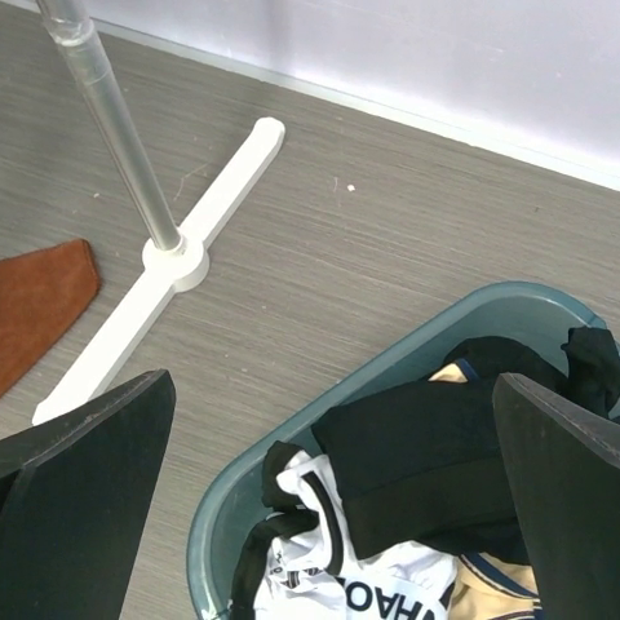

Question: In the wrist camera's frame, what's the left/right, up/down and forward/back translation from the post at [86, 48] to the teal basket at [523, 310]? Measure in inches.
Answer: Right by 12 inches, then down by 6 inches, then forward by 6 inches.

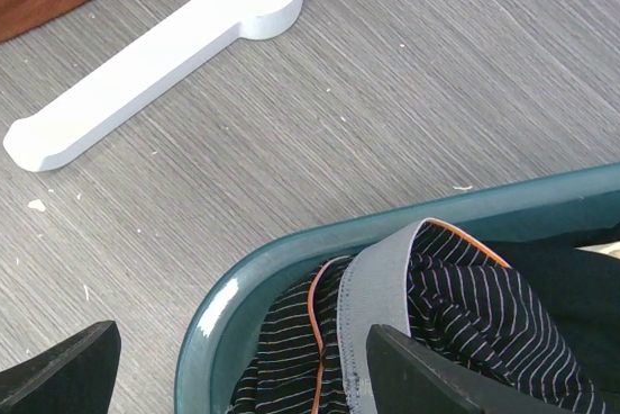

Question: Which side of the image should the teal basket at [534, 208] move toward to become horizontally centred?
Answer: Left.

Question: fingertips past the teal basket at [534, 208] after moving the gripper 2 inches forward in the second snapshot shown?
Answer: No.

